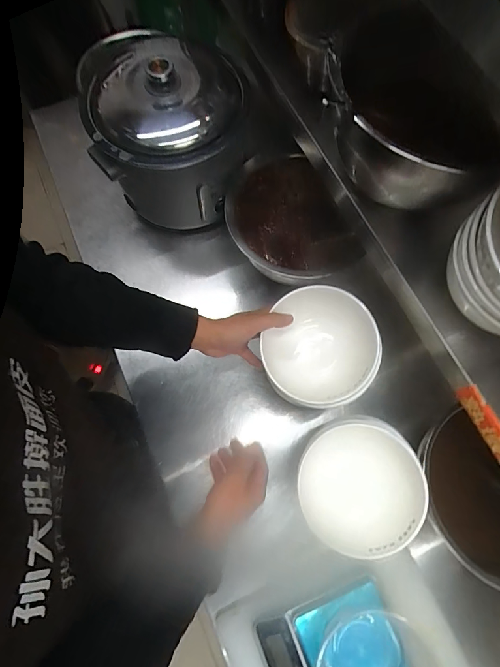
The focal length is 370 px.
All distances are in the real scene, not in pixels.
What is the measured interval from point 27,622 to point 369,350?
1.573ft

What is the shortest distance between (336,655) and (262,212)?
77.2 centimetres

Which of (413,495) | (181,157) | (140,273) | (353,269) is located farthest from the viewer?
(140,273)

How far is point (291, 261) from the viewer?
744 mm

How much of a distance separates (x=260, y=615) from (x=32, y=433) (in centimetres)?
51.8

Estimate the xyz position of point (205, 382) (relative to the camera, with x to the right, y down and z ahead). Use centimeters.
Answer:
(-8.8, 9.7, 73.0)

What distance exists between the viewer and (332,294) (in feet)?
1.78

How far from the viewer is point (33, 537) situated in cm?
25.8

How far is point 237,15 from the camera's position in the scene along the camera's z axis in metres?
0.63

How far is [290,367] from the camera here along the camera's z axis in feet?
1.93

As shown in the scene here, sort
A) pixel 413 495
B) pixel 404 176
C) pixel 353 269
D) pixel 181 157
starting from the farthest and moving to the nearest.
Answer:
1. pixel 353 269
2. pixel 181 157
3. pixel 413 495
4. pixel 404 176

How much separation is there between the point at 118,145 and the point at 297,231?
1.209ft

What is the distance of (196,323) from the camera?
0.53 meters

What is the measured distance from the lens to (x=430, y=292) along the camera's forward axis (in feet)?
1.92

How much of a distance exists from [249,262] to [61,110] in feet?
2.57

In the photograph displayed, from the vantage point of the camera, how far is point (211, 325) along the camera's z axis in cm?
53.5

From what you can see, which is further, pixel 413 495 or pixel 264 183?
pixel 264 183

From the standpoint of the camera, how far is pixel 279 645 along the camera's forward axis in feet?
1.88

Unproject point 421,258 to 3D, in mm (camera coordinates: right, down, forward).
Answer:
(260, -113, 554)

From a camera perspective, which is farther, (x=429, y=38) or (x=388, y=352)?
(x=388, y=352)

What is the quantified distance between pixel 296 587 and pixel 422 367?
1.558ft

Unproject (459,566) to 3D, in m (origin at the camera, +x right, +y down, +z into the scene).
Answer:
(0.485, 0.541, 0.848)

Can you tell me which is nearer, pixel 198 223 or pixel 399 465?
pixel 399 465
